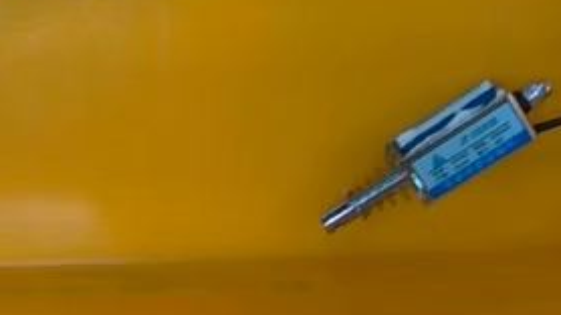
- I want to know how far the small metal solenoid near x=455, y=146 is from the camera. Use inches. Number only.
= 7.1
